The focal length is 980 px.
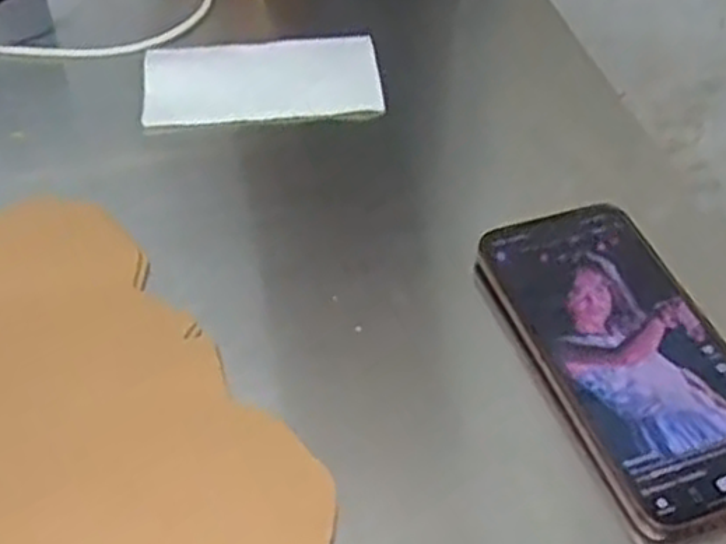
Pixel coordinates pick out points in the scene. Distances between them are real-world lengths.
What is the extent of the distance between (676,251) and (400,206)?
585 millimetres

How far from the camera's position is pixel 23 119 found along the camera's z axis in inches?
26.89

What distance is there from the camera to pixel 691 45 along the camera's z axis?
113.7 centimetres

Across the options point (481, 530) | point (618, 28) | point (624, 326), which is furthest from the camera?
point (618, 28)

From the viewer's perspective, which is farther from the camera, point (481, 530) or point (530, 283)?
point (481, 530)

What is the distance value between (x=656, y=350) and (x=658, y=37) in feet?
2.601

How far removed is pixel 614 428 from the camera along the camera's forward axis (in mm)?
391

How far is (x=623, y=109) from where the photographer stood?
3.903 ft

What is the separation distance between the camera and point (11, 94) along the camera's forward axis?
2.219 feet

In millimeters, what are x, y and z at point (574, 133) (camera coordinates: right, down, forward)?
(254, -167, 1177)

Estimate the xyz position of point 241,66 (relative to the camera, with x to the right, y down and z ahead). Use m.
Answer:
(-0.071, -0.120, 0.575)

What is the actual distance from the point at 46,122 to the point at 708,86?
2.727 ft

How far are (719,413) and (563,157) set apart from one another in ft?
2.684

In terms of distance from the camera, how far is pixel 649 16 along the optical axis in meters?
1.100

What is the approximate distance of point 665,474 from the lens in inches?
14.83

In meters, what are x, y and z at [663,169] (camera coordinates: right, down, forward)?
(0.386, -0.131, 1.254)

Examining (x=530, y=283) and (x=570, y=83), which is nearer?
(x=530, y=283)

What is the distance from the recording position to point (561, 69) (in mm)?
1132

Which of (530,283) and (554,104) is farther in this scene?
(554,104)

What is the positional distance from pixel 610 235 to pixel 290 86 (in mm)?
208

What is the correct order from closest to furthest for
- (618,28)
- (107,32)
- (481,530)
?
(107,32) → (481,530) → (618,28)

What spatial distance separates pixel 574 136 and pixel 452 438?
1.395 ft

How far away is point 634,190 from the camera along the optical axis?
128.4cm
